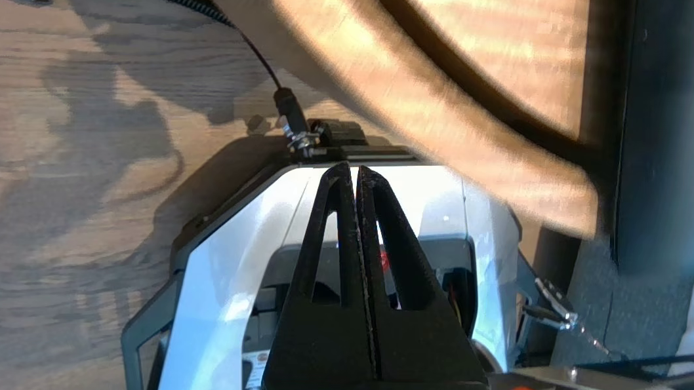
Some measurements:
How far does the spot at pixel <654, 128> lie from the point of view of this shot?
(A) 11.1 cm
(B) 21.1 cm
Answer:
(A)
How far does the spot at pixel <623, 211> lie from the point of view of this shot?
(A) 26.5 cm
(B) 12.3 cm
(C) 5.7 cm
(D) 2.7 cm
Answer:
(B)
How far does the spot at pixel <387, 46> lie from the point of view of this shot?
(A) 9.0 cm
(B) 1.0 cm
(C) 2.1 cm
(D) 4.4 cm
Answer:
(A)
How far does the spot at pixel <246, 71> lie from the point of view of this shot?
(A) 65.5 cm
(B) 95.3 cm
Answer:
(A)
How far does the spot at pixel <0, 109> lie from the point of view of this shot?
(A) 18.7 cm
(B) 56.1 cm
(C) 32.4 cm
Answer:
(B)
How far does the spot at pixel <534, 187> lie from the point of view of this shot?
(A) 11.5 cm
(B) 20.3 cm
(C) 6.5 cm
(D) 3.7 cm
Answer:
(A)
